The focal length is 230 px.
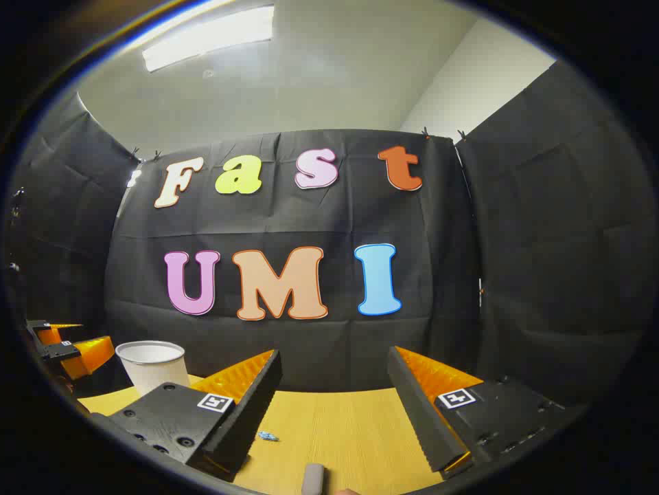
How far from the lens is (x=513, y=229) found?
2.195 feet

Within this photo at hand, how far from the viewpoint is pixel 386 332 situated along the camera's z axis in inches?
31.38

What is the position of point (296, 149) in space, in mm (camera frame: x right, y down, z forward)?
(-178, -585, 1047)

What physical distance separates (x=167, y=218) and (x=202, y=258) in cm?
38.6

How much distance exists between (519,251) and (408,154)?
775mm

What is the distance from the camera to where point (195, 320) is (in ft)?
2.655

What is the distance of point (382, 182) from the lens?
0.978m

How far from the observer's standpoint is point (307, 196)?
96.5 centimetres

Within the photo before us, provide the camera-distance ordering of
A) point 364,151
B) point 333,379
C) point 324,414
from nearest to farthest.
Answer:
point 324,414 < point 333,379 < point 364,151

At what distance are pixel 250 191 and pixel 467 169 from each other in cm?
113.6

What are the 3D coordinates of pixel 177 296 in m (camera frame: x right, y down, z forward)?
(-0.723, 0.257, 0.838)

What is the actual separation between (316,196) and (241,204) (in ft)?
1.178

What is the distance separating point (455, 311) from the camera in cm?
80.2

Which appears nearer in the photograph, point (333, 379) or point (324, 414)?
point (324, 414)

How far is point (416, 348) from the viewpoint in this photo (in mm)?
772

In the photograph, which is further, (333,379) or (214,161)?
(214,161)

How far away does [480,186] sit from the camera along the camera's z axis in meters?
0.861

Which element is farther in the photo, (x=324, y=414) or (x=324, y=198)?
(x=324, y=198)

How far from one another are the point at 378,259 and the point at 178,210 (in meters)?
1.048

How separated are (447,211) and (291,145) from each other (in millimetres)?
880

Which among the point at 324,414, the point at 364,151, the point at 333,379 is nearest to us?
the point at 324,414

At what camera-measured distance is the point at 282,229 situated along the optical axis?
3.034 ft

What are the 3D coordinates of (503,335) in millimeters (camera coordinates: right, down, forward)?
(719, 410, 627)
